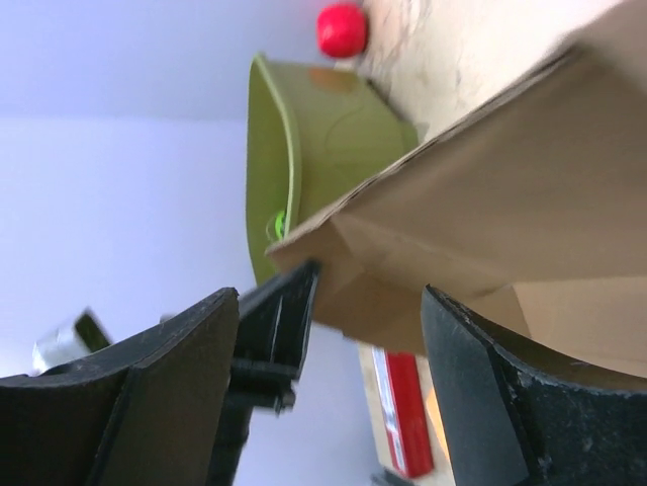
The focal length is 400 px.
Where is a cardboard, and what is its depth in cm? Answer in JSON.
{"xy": [516, 213], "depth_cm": 21.4}
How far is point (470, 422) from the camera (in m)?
0.098
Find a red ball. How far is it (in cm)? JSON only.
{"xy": [342, 20], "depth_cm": 54.7}
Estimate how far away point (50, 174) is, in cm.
70.2
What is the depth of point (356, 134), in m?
0.444
